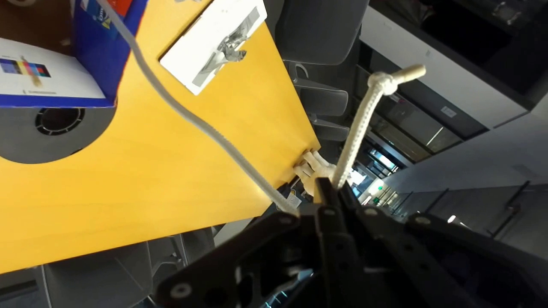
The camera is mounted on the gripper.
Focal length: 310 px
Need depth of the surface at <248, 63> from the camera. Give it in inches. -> 39.5 in.
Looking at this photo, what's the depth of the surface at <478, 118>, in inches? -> 185.2 in.
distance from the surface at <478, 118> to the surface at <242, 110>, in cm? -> 473.0 cm.
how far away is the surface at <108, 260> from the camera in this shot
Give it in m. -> 1.152 m.
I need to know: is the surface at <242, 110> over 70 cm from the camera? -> Yes.
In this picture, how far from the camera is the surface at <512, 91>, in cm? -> 394.2 cm.
